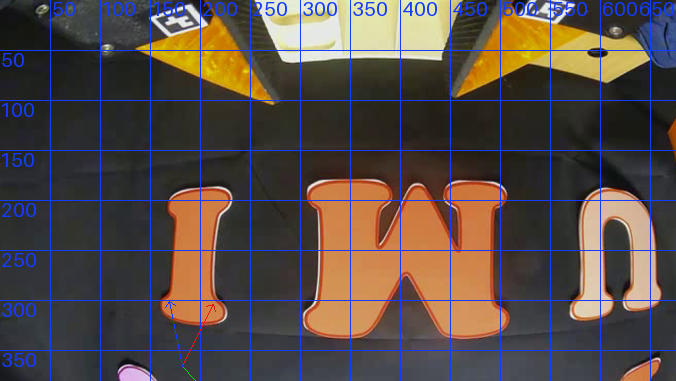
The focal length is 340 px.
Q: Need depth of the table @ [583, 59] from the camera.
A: 59.8 cm
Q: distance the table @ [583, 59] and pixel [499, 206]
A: 53.8 cm
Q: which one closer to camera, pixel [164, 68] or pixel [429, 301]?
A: Pixel [429, 301]
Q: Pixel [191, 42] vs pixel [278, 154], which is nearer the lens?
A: Pixel [191, 42]
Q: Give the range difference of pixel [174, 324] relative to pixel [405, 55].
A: 7.6 cm
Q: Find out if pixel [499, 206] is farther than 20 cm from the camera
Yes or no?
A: Yes
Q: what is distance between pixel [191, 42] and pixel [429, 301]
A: 50.7 cm
